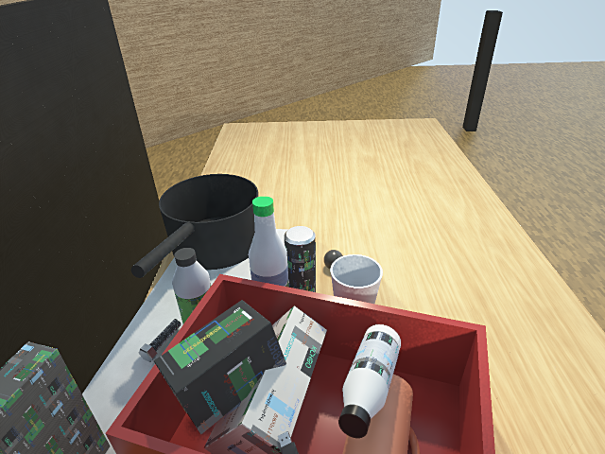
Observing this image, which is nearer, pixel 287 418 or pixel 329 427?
pixel 287 418

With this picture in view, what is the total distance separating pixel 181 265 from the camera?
0.600m

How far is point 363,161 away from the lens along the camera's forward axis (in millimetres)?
1223

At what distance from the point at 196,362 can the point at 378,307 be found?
9.88 inches

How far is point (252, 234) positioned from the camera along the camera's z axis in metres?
0.837

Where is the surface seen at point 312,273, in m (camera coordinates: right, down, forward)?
(0.017, 0.082, 0.715)

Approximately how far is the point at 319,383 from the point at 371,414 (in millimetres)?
189

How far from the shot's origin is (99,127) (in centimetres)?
123.8

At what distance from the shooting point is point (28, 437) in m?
0.404

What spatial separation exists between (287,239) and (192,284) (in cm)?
16.8

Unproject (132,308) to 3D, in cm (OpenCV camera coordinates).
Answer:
(-59.8, 28.8, 144.4)

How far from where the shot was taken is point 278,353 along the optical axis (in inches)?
19.25

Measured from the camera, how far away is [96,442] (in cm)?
50.4

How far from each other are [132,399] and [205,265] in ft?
1.243

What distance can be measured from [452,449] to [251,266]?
36.3cm

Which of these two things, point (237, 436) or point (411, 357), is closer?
point (237, 436)

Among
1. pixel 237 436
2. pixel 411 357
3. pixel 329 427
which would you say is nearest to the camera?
pixel 237 436

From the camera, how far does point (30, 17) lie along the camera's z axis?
3.069 feet

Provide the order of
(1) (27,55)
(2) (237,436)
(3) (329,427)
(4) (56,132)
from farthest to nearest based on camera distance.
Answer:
(4) (56,132)
(1) (27,55)
(3) (329,427)
(2) (237,436)

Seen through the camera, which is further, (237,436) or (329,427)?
(329,427)

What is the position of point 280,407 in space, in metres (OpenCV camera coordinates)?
(-0.025, 0.204, 0.465)

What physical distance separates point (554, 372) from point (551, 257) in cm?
139.0

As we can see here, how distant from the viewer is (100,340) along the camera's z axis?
1.218 meters
